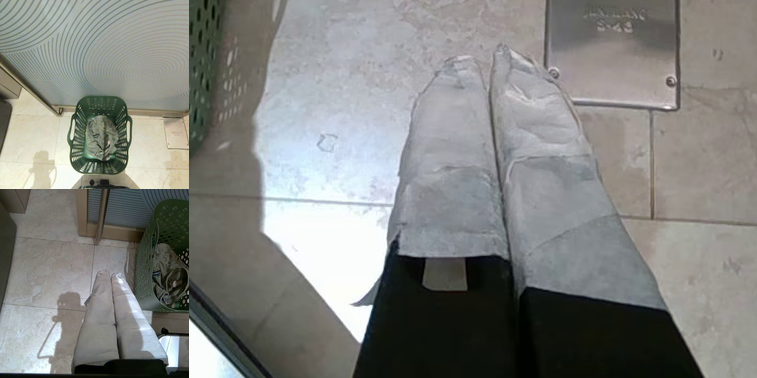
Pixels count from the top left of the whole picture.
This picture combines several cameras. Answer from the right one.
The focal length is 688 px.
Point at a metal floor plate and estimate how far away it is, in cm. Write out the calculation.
Position in the image: (612, 15)
Edges: (547, 12), (678, 16)
Size in the image = √((678 - 547)² + (16 - 12)²) = 131 px
Actual size ≈ 15.5 cm
Distance from the camera = focal length · actual size / size in the image = 688 · 15.5 / 131 = 81.4 cm
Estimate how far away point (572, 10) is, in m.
0.802
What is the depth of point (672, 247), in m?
0.748
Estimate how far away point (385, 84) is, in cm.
78.7
